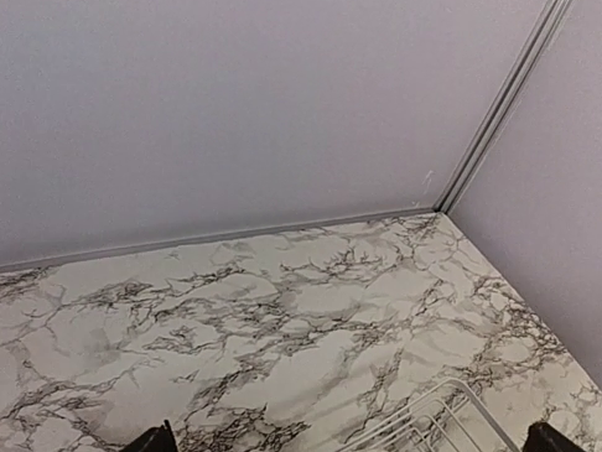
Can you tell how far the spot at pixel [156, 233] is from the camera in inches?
about 24.2 inches
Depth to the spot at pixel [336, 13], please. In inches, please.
about 19.8 inches
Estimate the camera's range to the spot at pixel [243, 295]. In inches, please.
about 23.0 inches
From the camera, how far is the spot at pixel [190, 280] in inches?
about 22.6 inches
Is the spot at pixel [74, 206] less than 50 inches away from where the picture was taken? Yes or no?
yes
